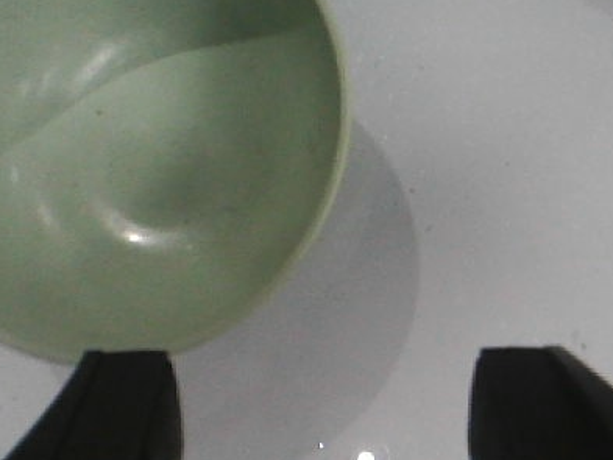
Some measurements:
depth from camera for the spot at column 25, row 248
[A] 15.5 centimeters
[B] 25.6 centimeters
[B] 25.6 centimeters
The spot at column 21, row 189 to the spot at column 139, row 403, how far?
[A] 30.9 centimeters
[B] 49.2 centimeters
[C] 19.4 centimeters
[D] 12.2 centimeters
[C] 19.4 centimeters
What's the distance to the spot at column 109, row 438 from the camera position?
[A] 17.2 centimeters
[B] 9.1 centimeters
[B] 9.1 centimeters
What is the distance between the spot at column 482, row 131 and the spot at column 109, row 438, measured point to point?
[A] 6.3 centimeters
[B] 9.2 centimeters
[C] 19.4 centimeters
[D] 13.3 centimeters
[C] 19.4 centimeters
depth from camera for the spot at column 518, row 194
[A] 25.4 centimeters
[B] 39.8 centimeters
[A] 25.4 centimeters
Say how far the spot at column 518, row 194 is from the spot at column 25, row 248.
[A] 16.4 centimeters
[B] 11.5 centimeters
[A] 16.4 centimeters
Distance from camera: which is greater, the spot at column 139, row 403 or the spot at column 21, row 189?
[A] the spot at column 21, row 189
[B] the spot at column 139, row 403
[A] the spot at column 21, row 189
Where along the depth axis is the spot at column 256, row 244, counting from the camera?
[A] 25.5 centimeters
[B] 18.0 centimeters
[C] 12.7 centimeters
[A] 25.5 centimeters
